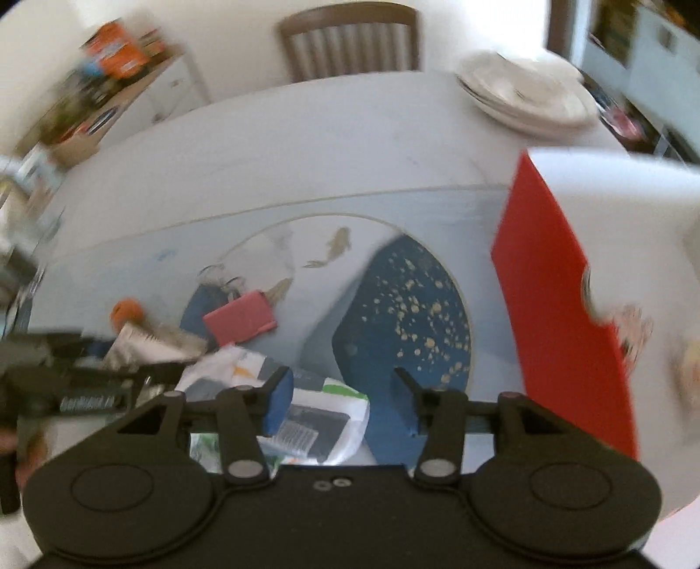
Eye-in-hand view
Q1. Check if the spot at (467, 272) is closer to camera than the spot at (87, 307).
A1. Yes

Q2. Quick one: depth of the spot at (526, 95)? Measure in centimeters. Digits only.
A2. 30.0

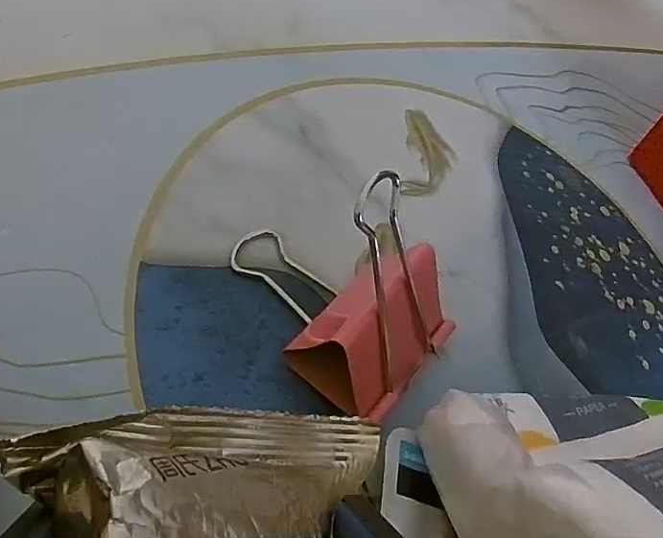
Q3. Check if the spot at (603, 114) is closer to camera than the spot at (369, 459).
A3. No

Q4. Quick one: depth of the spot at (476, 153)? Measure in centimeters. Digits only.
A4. 29.7

